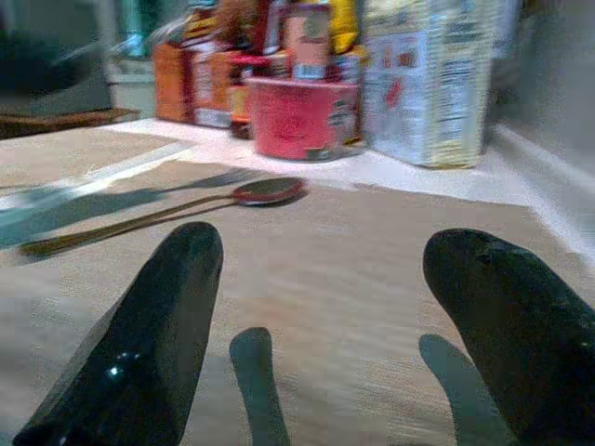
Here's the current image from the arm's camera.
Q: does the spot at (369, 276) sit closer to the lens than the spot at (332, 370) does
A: No.
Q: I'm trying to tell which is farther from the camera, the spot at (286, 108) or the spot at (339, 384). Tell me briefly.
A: It would be the spot at (286, 108).
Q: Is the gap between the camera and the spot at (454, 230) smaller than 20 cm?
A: Yes.
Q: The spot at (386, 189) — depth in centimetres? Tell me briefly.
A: Around 33.1 cm.
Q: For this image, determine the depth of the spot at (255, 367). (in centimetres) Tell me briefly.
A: Roughly 13.4 cm from the viewpoint.
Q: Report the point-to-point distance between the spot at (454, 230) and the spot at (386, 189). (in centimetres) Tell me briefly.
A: Roughly 24.2 cm in a straight line.
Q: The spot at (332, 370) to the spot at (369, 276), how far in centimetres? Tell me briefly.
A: I get 6.6 cm.
